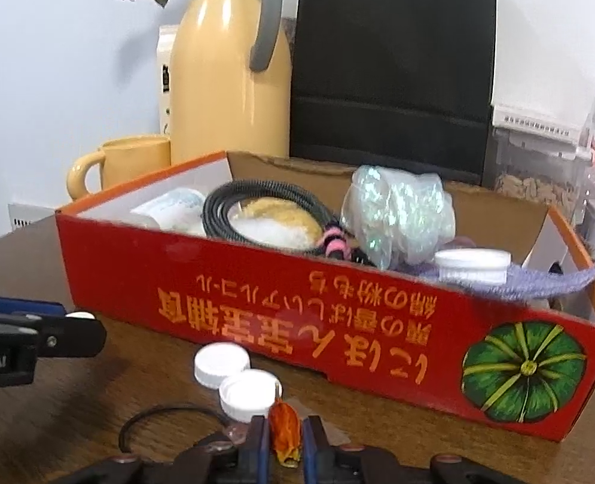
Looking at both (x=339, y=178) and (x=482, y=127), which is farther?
(x=482, y=127)

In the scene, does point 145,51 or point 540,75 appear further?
point 145,51

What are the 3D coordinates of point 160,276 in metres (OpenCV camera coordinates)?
(-0.076, 0.018, 0.239)

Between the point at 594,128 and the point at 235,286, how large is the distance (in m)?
0.517

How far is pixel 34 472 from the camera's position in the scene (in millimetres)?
151

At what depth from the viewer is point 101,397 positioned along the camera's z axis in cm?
20.2

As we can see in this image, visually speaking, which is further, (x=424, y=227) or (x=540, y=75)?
(x=540, y=75)

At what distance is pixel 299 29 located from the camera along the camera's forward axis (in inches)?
21.18

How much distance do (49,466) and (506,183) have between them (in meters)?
0.496

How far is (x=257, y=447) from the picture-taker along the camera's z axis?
99 millimetres

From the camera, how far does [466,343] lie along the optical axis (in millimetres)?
184

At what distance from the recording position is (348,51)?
522mm

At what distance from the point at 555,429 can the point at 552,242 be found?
0.592 ft

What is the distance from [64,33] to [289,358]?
39.02 inches

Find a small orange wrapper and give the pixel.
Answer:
[284, 433]

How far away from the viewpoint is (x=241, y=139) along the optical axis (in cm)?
46.3

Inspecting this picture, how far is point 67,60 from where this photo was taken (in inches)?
34.27

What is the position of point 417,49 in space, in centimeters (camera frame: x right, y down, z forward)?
(14.0, -23.2, 48.1)
